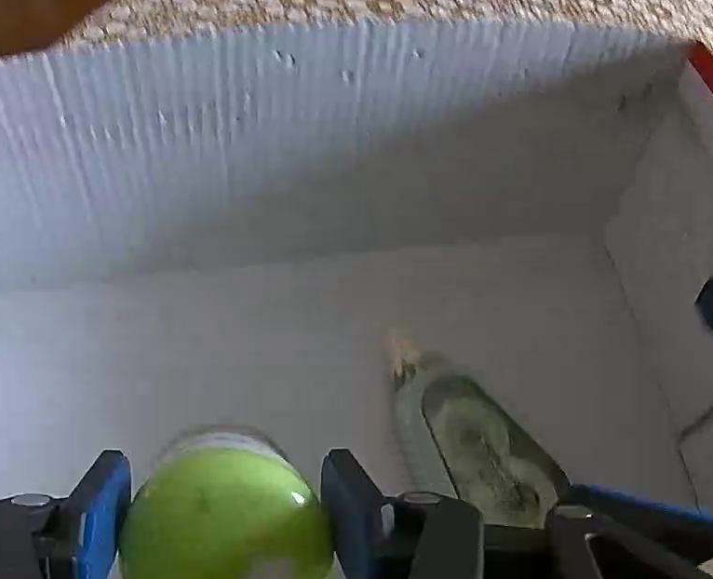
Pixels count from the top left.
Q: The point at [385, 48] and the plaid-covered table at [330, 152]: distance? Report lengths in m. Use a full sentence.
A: This photo doesn't show any plaid-covered table.
